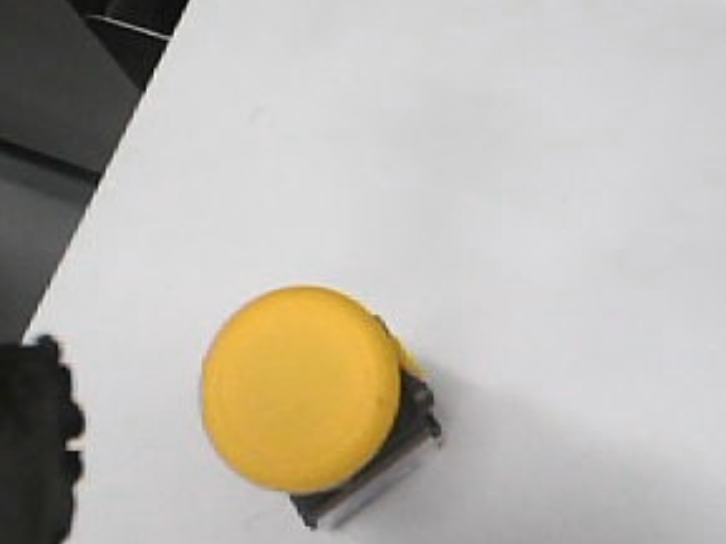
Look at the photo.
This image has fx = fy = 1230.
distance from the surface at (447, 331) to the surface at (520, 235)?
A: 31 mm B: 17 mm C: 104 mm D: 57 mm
A
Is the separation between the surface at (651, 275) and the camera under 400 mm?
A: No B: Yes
B
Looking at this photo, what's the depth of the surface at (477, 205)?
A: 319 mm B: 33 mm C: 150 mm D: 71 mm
A
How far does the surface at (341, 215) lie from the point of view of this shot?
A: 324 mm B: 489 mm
A
